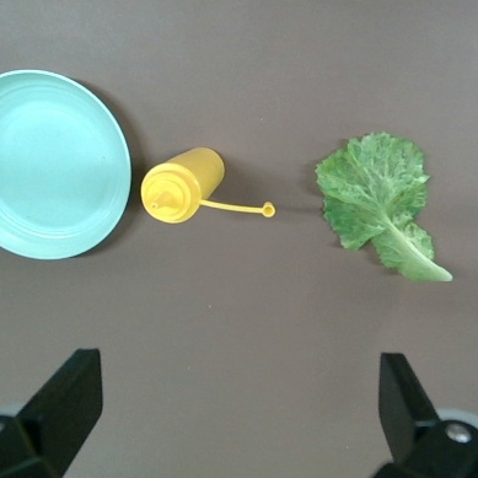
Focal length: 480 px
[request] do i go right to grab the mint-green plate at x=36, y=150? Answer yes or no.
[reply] No.
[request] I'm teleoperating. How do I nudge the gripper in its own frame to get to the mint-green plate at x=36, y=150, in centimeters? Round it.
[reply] The TCP reaches the mint-green plate at x=36, y=150 after a tool-frame translation of 24cm left, 6cm up and 36cm forward.
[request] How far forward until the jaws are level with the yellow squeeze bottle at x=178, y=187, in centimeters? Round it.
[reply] Around 20cm to go.
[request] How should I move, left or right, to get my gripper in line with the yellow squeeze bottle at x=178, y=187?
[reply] Left, I think.
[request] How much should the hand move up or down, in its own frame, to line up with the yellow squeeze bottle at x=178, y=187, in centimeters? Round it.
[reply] Shift 4cm up.
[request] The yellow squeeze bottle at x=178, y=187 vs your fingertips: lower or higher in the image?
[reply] In the image, the yellow squeeze bottle at x=178, y=187 appears higher than the fingertips.
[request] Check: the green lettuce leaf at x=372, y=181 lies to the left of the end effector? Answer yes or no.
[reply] No.
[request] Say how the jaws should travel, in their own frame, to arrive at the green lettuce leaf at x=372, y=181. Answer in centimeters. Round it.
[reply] The gripper should go 11cm right, 3cm up and 33cm forward.
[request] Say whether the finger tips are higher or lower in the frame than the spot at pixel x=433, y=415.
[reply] The finger tips are higher in the frame.
